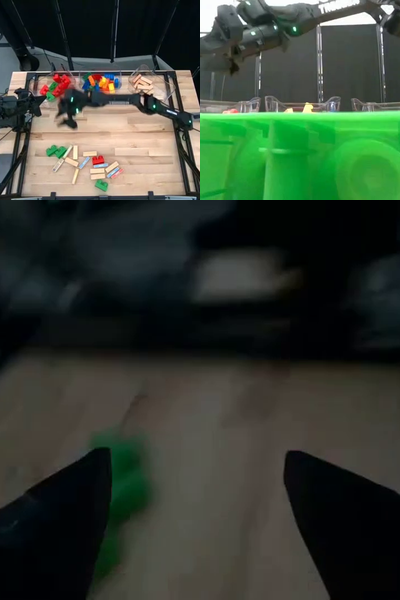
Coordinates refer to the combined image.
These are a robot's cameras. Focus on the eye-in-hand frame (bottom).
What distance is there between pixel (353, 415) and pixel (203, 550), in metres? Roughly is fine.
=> 0.15 metres
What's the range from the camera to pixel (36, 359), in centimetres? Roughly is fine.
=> 44 centimetres
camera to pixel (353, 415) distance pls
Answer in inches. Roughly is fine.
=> 11 inches
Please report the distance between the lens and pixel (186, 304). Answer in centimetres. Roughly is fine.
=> 41 centimetres
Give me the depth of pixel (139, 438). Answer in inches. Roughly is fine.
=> 13 inches
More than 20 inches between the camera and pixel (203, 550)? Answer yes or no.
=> no
